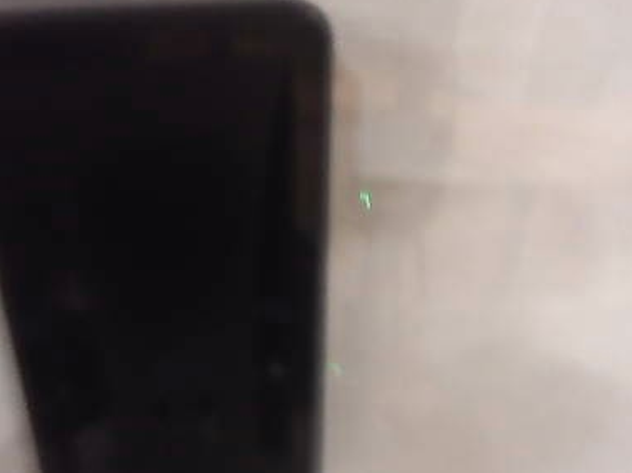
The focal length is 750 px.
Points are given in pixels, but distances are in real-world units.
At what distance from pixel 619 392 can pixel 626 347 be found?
0.66 inches

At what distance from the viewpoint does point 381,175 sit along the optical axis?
15.8cm

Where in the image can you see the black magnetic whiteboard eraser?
(152, 300)

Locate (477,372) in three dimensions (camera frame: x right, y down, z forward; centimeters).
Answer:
(4.2, 3.5, 19.4)

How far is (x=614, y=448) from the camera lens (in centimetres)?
22.8

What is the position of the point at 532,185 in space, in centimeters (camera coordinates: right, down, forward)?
(4.9, -1.1, 17.2)

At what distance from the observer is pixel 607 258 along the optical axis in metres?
0.189

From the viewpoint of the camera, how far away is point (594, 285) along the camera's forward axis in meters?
0.192

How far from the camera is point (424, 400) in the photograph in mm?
193

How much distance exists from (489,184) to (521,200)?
0.034 ft

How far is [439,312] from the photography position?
0.180 m

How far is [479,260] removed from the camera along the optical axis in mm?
177

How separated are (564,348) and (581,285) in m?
0.020

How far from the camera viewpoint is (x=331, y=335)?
17.3 centimetres
